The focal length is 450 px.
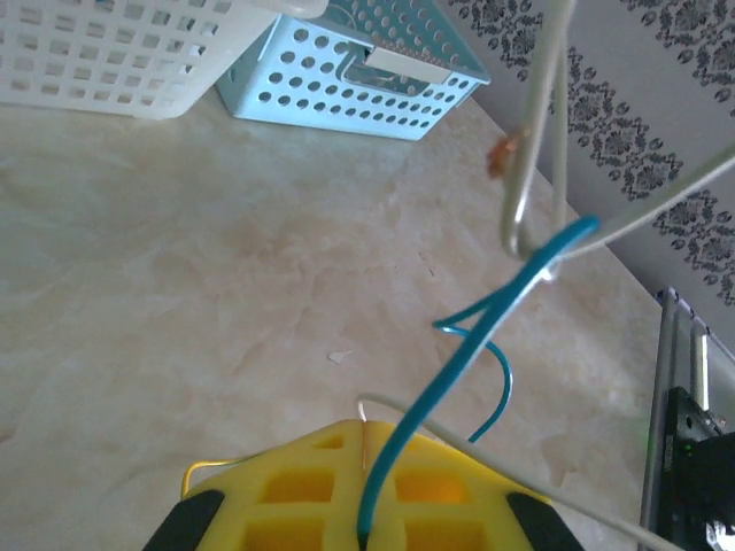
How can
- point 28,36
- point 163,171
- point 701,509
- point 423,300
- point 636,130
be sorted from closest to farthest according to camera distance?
point 28,36 → point 163,171 → point 423,300 → point 701,509 → point 636,130

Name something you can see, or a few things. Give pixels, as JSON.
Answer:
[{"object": "blue cable", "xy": [467, 349]}, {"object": "white cable", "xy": [528, 149]}]

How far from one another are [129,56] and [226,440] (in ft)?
0.548

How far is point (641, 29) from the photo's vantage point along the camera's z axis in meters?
0.514

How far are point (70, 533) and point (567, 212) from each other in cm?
54.2

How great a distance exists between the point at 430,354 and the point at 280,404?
106 mm

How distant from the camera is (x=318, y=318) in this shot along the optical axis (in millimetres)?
240

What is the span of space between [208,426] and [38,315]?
0.249ft

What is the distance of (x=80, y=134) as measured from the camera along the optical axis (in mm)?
219

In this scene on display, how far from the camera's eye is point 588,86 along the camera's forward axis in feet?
1.846

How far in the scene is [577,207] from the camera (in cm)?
62.0

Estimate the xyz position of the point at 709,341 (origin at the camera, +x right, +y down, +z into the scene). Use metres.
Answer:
(0.444, 0.079, 0.568)

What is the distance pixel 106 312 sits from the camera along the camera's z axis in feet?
0.594

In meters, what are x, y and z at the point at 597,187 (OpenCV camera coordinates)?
(0.317, -0.122, 0.598)

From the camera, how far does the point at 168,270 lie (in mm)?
207

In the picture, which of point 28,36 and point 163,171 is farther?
point 163,171

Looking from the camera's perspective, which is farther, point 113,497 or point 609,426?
point 609,426

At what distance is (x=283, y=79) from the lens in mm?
271
